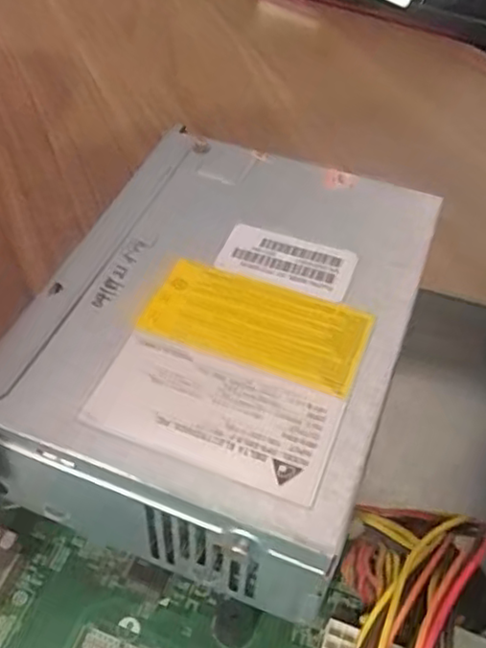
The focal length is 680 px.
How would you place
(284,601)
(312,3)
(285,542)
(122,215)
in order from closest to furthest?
1. (285,542)
2. (284,601)
3. (122,215)
4. (312,3)

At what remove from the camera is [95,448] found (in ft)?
0.577

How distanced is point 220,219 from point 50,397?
0.092 m

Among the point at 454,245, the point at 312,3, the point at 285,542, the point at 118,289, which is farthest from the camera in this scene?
the point at 312,3

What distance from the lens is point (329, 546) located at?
0.162m

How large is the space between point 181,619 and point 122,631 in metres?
0.020

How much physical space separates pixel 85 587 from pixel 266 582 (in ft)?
0.248

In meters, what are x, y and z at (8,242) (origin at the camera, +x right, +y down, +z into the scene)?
(-0.123, -0.043, 0.347)

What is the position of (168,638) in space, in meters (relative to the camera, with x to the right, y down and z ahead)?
(-0.025, 0.102, 0.220)

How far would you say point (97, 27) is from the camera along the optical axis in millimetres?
509

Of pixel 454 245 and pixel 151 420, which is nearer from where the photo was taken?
pixel 151 420

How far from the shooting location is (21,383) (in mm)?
188

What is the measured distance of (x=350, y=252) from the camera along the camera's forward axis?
23.1 cm

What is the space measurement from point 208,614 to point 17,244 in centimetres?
21.4

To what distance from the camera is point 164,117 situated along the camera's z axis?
0.440 meters

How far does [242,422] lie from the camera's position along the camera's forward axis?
0.604ft

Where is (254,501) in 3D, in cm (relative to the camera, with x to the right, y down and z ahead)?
(0.3, 4.4, 16.9)

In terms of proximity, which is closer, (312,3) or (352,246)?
(352,246)

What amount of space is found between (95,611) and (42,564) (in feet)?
0.084

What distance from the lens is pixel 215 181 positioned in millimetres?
255

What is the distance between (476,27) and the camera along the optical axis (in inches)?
20.76

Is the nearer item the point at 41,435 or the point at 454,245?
the point at 41,435
